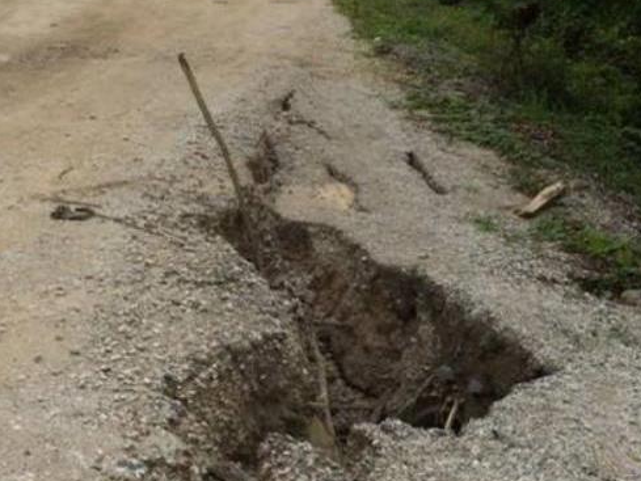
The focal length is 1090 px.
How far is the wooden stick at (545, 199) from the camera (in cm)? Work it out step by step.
Opposite edges: (521, 217), (565, 182)
True span ~ 36.4 cm
Span in the image = sqrt((565 - 521)**2 + (217 - 182)**2) = 56 px
Depth = focal length * true span / span in the image = 1090 * 36.4 / 56 = 708.5 cm
